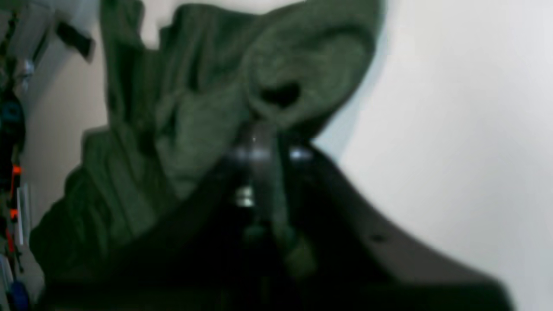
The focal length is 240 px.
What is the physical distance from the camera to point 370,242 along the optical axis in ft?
0.179

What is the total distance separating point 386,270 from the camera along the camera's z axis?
0.047 metres

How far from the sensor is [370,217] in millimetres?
64

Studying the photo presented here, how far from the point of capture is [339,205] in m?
0.068

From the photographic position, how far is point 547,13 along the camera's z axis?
8.5cm

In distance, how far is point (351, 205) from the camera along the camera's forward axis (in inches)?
2.70

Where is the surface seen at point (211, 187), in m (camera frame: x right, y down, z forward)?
(-0.022, 0.011, 0.079)

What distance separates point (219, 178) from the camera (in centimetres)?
8.3

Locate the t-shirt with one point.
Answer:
(302,64)

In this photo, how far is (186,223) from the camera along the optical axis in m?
0.062
